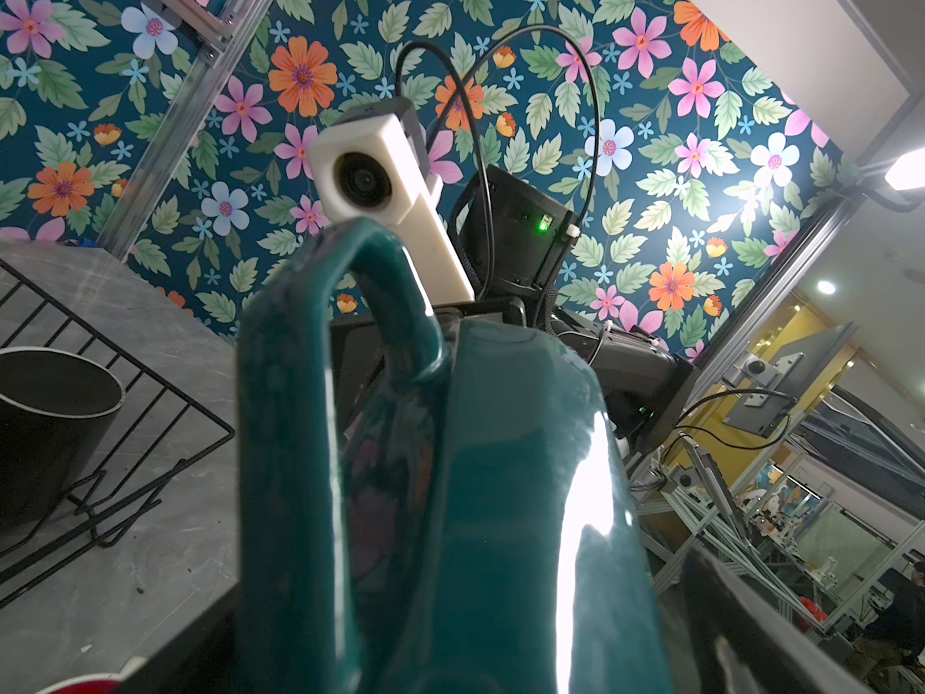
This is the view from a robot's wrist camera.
If I'm looking through this camera, how far away is the black mug at [40, 403]?
27.5 centimeters from the camera.
Is the black mug at [40, 403] positioned to the left or right of the gripper in this frame?
Should be left.
